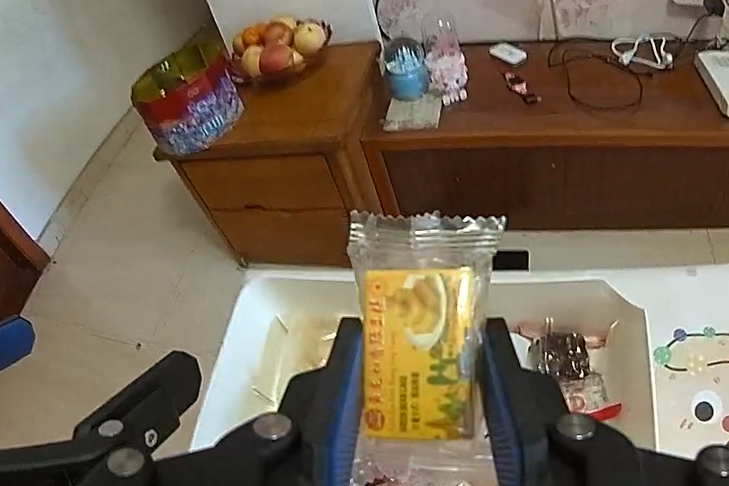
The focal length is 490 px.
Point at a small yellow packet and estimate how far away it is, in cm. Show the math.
Position in the image: (421, 312)
Opposite edges: (364, 353), (472, 353)
Span in the image = 472 - 364 = 108 px
Physical span ~ 2.4 cm
Distance from the camera = focal length * physical span / span in the image = 490 * 2.4 / 108 = 10.9 cm
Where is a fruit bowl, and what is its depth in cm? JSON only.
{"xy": [269, 62], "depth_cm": 103.4}
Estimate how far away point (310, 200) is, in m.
1.095
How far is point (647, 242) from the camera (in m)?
1.203
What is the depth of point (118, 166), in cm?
189.1
